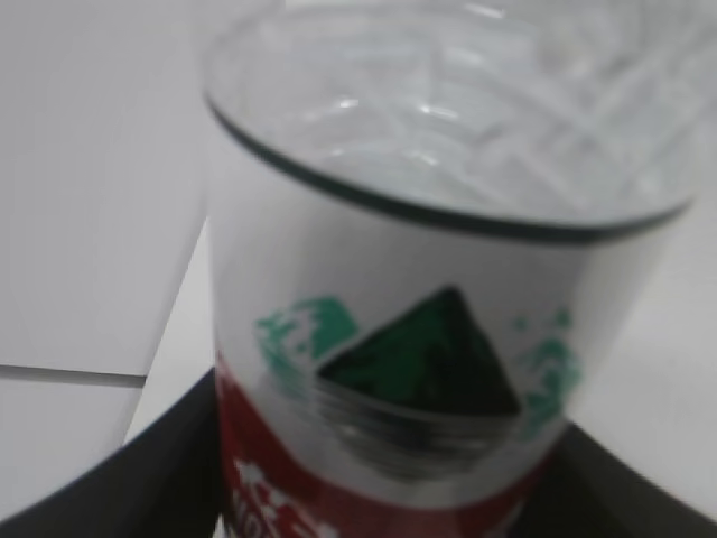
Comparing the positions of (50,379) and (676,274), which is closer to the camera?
(676,274)

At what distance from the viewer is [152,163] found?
12.20 inches

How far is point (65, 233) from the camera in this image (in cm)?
28.2

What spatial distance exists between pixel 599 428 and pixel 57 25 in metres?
0.29

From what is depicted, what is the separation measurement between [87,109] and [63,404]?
15.8 cm

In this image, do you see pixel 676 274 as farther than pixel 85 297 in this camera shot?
No

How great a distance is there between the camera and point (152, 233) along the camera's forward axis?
0.32m

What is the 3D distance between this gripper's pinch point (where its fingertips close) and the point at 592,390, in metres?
0.09

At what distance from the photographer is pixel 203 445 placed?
9.3 centimetres

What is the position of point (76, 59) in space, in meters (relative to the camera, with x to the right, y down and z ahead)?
(-0.137, -0.093, 0.272)

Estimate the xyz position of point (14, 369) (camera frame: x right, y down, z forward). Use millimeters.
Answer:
(-172, 59, 278)

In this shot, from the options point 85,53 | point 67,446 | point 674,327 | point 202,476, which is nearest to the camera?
point 202,476

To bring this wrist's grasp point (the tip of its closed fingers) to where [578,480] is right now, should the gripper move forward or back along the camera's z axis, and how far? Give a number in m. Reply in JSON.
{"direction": "back", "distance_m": 0.041}

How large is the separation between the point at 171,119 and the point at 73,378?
15.2 centimetres

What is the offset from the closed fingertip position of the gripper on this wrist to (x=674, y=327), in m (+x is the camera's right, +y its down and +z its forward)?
(0.092, -0.009, 0.046)

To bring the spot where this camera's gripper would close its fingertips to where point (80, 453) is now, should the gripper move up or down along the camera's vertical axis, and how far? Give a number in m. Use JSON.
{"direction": "down", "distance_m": 0.084}

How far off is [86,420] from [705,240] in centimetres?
31.3

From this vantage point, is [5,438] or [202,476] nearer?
[202,476]

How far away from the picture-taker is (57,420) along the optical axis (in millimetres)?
302

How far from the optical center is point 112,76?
0.28m

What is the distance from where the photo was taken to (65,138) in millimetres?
274

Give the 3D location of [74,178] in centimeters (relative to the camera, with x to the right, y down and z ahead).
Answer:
(-14.3, -3.6, 28.0)

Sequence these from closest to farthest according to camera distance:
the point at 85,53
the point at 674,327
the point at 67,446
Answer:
the point at 674,327 → the point at 85,53 → the point at 67,446

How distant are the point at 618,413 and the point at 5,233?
0.27 meters

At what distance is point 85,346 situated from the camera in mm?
302

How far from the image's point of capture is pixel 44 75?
0.26 m
